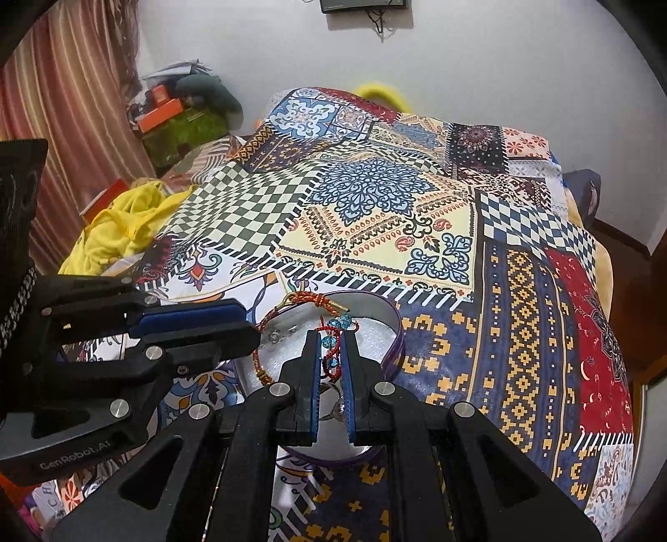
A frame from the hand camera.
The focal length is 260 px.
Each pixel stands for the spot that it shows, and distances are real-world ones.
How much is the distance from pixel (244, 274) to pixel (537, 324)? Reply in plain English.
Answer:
About 23.9 centimetres.
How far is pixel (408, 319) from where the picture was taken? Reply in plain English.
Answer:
16.7 centimetres from the camera.
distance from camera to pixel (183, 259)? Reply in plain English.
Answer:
It's 23.2 centimetres away.
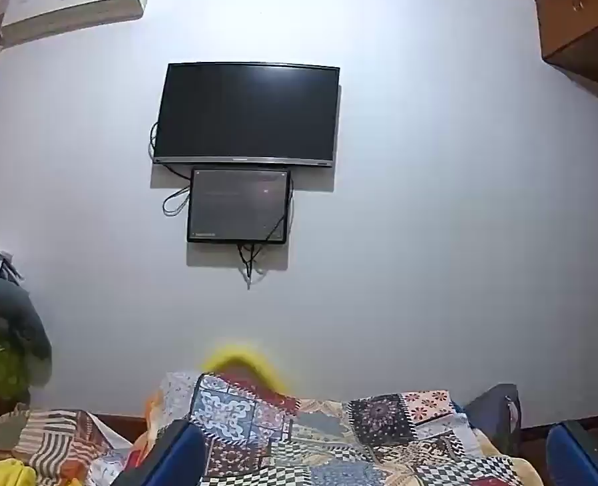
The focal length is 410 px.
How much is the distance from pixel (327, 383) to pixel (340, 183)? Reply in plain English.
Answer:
About 83.2 centimetres.
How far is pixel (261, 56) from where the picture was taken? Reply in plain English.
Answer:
166.8 centimetres from the camera.
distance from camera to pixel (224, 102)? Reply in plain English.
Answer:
It's 158.0 centimetres away.
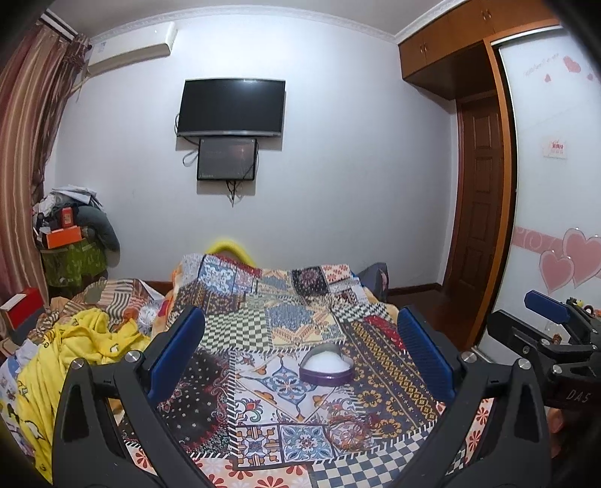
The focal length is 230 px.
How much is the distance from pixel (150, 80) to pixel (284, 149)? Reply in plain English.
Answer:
About 124.9 centimetres.
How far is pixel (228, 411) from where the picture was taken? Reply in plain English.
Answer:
25.2 centimetres from the camera.
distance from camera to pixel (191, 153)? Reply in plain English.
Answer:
It's 138.4 centimetres away.
